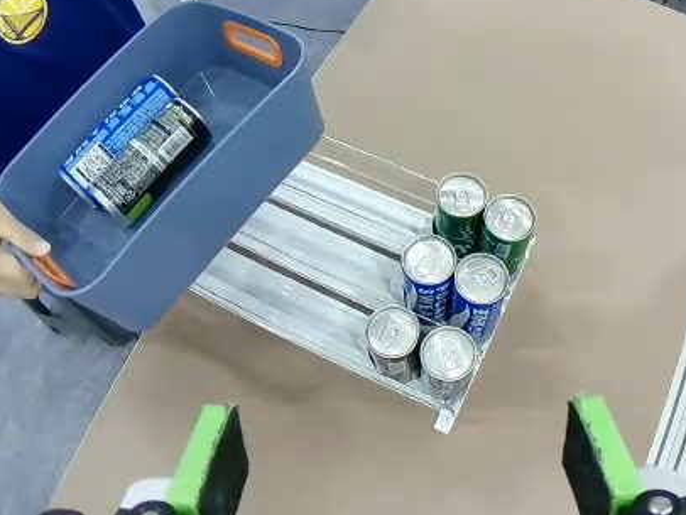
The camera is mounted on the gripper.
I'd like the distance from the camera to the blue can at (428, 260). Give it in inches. about 22.5 inches
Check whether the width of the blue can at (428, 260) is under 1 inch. no
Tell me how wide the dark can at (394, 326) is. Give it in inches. about 1.8 inches
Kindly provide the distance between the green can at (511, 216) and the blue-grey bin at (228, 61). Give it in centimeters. about 32.3 centimeters
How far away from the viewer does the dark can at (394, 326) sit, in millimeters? about 559 millimeters
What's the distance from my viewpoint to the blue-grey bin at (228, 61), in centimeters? about 58.6 centimeters
